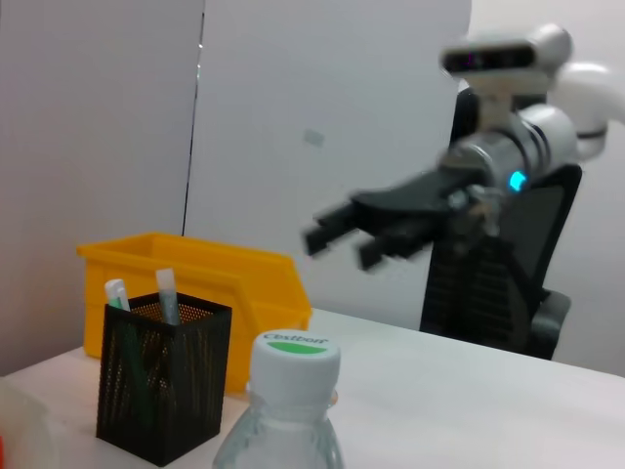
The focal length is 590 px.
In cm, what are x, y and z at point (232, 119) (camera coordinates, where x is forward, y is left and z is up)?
(95.4, 11.7, 18.8)

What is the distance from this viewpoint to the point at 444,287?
1.794 m

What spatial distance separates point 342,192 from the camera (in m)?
0.922

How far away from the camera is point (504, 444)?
548 mm

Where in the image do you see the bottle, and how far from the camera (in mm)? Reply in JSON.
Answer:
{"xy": [288, 411], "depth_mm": 198}

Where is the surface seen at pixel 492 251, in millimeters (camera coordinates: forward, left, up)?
(1743, -544, -43)

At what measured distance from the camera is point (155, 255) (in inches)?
28.58

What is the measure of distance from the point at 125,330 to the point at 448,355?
1.533 ft

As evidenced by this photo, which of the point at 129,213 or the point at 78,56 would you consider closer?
the point at 78,56

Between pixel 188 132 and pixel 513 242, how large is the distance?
110.4cm

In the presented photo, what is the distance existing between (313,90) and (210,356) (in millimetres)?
549

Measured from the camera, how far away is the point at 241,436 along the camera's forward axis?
0.205 m

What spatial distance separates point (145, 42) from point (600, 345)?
2.096 meters

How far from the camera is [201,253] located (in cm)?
70.6

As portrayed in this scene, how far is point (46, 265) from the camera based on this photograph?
2.234 ft

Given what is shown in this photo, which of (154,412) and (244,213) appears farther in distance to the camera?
(244,213)

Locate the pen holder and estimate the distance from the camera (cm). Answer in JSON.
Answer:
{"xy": [161, 392], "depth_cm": 44.0}

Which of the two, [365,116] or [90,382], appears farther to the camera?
[365,116]

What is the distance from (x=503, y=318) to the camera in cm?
169.2
